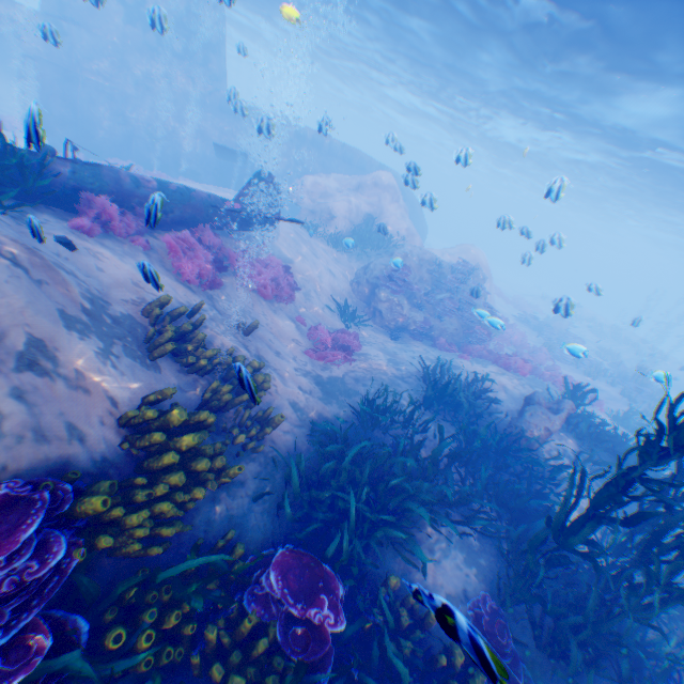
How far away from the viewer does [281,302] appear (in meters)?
11.8

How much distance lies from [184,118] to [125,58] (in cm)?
411

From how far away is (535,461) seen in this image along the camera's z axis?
28.1 ft

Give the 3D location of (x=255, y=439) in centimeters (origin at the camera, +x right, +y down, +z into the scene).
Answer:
(-160, 182, 638)

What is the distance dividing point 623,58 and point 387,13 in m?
11.5

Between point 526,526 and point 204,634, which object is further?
point 526,526

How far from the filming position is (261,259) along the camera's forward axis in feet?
39.3

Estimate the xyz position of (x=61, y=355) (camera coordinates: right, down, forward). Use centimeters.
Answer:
(-335, 16, 408)

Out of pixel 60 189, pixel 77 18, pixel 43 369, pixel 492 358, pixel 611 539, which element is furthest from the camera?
pixel 77 18

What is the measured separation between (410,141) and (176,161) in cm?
4808

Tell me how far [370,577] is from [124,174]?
32.0 feet

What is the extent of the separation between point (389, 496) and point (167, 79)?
88.6 ft

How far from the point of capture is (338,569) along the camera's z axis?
546 cm

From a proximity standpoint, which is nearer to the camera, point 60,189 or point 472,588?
point 472,588

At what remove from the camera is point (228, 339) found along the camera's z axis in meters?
7.87

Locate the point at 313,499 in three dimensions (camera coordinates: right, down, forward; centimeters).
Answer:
(-54, 301, 652)

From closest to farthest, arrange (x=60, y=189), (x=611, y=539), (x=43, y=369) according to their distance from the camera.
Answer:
(x=43, y=369) → (x=611, y=539) → (x=60, y=189)

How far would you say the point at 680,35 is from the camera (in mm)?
10742

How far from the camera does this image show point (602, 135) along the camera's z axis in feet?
68.1

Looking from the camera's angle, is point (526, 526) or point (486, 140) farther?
point (486, 140)

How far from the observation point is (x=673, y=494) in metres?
5.63

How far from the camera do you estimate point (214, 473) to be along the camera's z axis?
4.93 meters

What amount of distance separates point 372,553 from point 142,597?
12.3 feet
